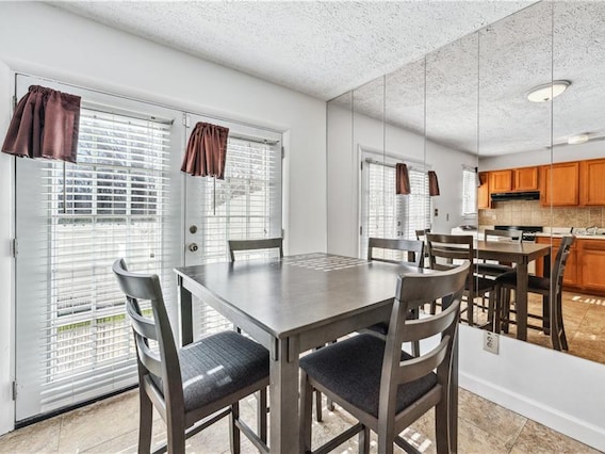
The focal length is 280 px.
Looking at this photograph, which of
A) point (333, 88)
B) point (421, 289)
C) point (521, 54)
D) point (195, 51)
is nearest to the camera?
point (421, 289)

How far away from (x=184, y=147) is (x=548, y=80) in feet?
8.47

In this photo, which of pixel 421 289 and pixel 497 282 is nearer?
pixel 421 289

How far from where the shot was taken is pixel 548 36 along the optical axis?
171 centimetres

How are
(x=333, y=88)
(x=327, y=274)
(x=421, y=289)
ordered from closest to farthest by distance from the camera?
(x=421, y=289) → (x=327, y=274) → (x=333, y=88)

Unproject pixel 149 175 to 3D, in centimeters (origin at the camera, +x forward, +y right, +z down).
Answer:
(212, -113, -38)

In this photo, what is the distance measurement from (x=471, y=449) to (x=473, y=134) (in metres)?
2.05

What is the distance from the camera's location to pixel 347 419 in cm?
173

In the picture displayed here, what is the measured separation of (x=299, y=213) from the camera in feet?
9.77

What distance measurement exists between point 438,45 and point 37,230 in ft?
9.98

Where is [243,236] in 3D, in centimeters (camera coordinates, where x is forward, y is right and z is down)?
(262, -54, 8)

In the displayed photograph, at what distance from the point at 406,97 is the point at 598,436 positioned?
267 cm

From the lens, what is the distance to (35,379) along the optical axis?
5.72 feet

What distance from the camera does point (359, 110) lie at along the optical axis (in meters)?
3.04

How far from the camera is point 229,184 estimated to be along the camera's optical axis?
2.51m

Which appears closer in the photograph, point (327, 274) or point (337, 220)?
point (327, 274)

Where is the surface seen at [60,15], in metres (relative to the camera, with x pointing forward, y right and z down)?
(1.80, -1.52, -1.33)

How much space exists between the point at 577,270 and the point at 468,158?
1.03 meters

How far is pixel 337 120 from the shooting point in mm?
3194

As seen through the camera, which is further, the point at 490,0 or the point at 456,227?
the point at 456,227

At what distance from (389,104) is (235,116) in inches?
58.9

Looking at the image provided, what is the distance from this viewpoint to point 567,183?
173 centimetres

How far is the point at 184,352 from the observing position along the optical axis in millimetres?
1333
